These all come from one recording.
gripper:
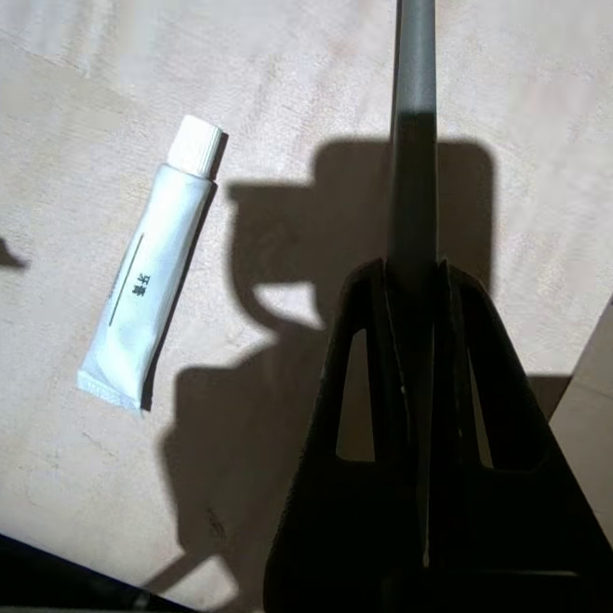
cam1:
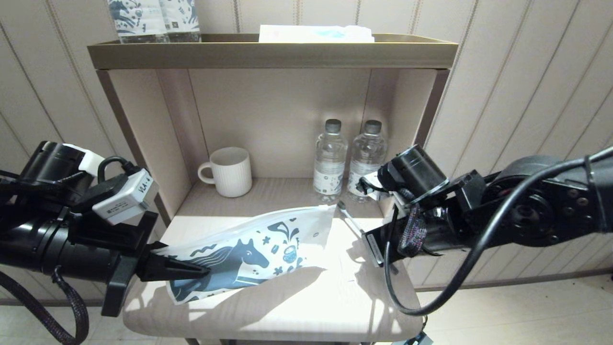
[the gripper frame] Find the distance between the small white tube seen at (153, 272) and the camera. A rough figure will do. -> The camera is 139 millimeters from the small white tube seen at (153, 272).
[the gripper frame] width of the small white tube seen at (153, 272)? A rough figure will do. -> I'd put it at 15 millimeters.
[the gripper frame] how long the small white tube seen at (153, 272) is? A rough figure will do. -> I'd say 73 millimeters.
